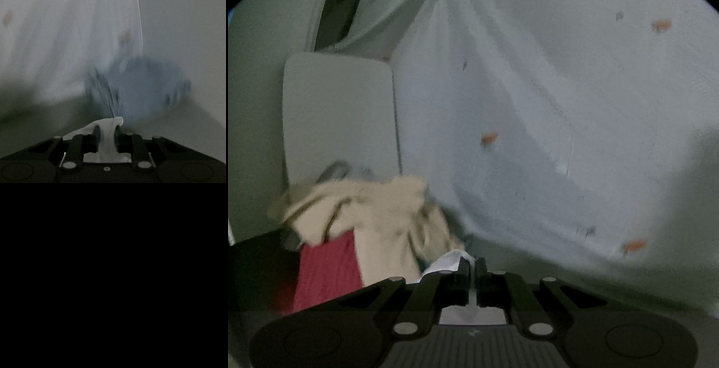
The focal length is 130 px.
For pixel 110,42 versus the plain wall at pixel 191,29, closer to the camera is the plain wall at pixel 191,29.
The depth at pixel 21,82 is 453 millimeters.
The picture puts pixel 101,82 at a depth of 445 millimeters.
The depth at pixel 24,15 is 330 millimeters.
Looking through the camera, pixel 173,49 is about 418 millimeters away.
